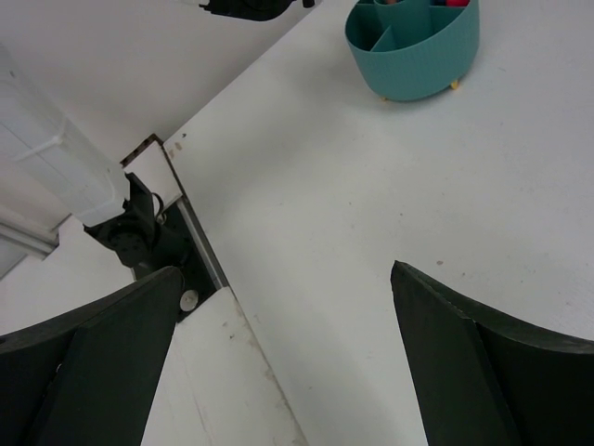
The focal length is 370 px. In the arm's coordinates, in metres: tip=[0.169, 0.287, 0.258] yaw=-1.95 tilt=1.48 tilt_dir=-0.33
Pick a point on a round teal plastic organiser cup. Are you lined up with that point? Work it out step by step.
Round teal plastic organiser cup: at (413, 46)
Spot straight below the gripper: (412, 379)
Offset right in the picture ~ 0.079 m
Offset up in the picture ~ 0.301 m
Picture right, in the arm's axes = (cos(yaw), sin(yaw)) = (cos(-1.95), sin(-1.95)) = (-0.370, -0.929)
Picture up, in the arm's axes = (-sin(yaw), cos(yaw)) = (0.929, -0.370)
Move = offset right * picture right + offset up * picture up = 0.079 * (-0.370, -0.929) + 0.301 * (0.929, -0.370) = (0.250, -0.185) m
Goal = tip + move = (0.169, 0.287) + (0.250, -0.185) = (0.419, 0.102) m
Length of the move = sqrt(0.250**2 + (-0.185)**2) = 0.311 m
Lined up (within 0.02 m)? 0.311 >= 0.02, so no
